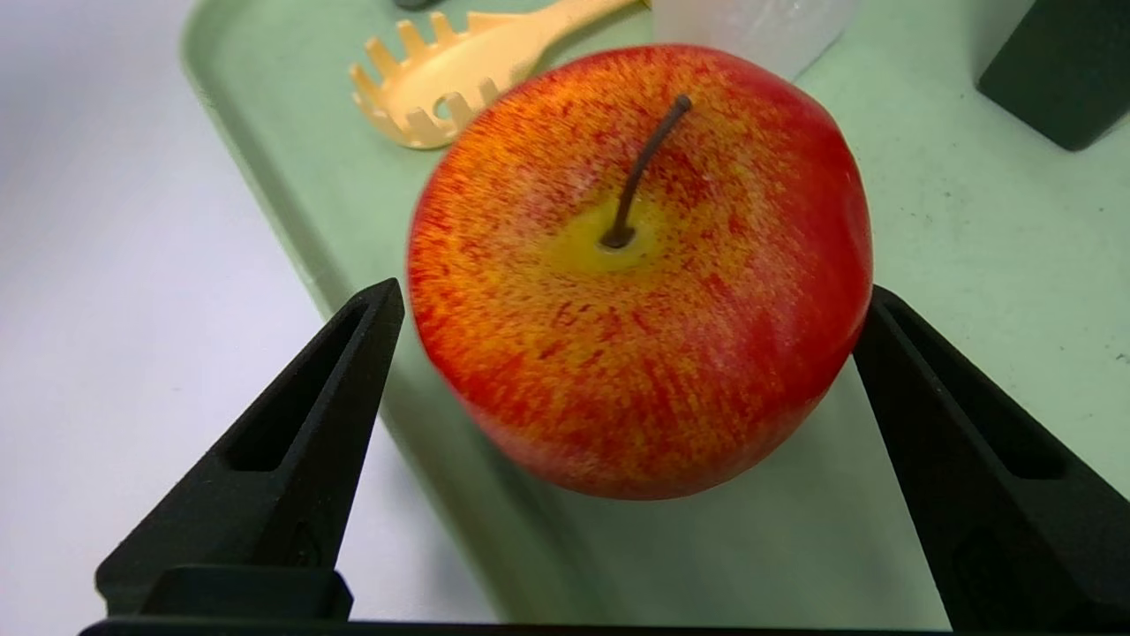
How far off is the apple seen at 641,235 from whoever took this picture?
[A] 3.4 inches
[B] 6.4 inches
A

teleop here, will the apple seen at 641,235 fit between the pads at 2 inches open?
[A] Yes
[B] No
B

